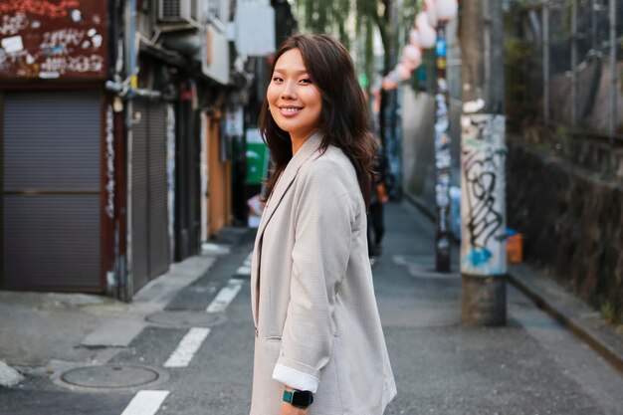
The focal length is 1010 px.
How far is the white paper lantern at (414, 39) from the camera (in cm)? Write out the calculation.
Edges: (414, 28), (417, 47)
Physical size ≈ 36.6 cm
Apparent size = √((417 − 414)² + (47 − 28)²) = 19 px
Depth = focal length × physical size / apparent size = 1010 × 36.6 / 19 = 1945.6 cm
